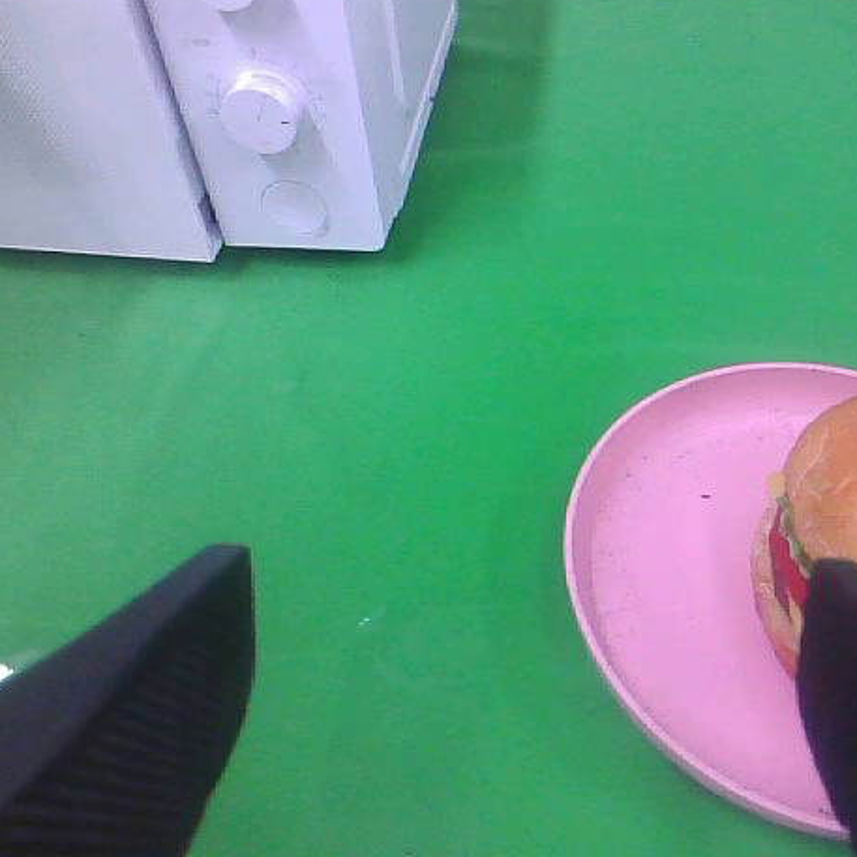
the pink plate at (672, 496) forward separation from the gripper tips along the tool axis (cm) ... 27.0
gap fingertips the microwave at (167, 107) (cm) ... 42.0
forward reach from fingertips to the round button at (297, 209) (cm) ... 40.5
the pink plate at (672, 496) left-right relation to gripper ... right
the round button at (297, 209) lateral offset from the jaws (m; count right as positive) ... -0.120
